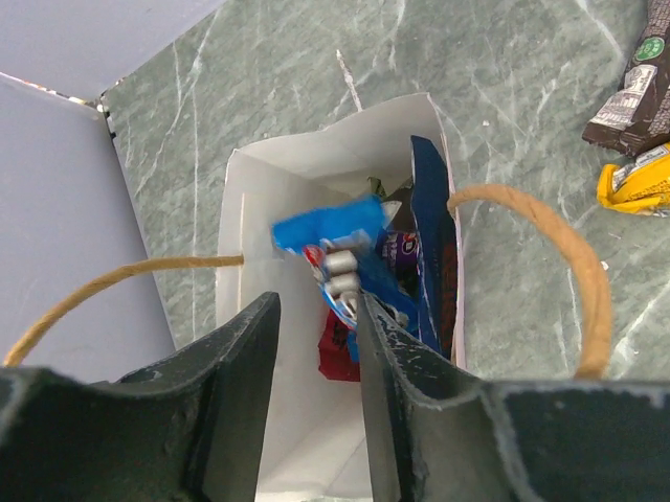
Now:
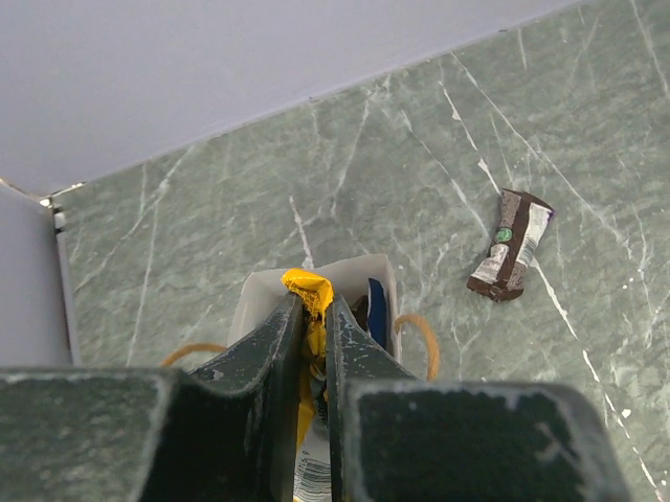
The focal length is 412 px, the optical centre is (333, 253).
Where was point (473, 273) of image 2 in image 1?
[594, 117]
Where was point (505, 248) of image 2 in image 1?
[650, 70]
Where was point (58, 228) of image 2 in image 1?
[112, 132]
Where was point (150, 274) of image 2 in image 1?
[198, 169]
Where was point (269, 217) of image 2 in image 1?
[314, 81]
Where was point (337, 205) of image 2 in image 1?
[397, 51]
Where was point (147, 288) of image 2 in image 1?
[198, 185]
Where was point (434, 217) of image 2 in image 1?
[536, 42]
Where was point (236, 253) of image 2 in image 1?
[282, 133]
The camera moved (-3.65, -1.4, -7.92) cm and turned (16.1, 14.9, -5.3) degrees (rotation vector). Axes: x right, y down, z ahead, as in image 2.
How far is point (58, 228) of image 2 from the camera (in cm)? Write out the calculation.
Same point in image 1: (112, 132)
Lens distortion: small
Corrected for the turn = (112, 132) rotated by (-16.1, -14.9, 5.3) degrees = (-25, 212)
Parallax in x = -25 - 58 = -83 px
Pixels from centre = -25 - 333 = -358 px
Depth = (focal length × move right - pixels from centre × move ahead) / parallax = (412 × (-3.65) - (-358) × (-7.92)) / (-83) = (-1503.8 - 2835.36) / (-83) = -4339.16 / (-83) = 52.3 cm
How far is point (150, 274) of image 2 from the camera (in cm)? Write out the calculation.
Same point in image 1: (198, 169)
Lens distortion: small
Corrected for the turn = (198, 169) rotated by (-16.1, -14.9, 5.3) degrees = (74, 265)
Parallax in x = 74 - 150 = -76 px
Pixels from centre = 74 - 333 = -259 px
Depth = (focal length × move right - pixels from centre × move ahead) / parallax = (412 × (-3.65) - (-259) × (-7.92)) / (-76) = (-1503.8 - 2051.28) / (-76) = -3555.08 / (-76) = 46.8 cm
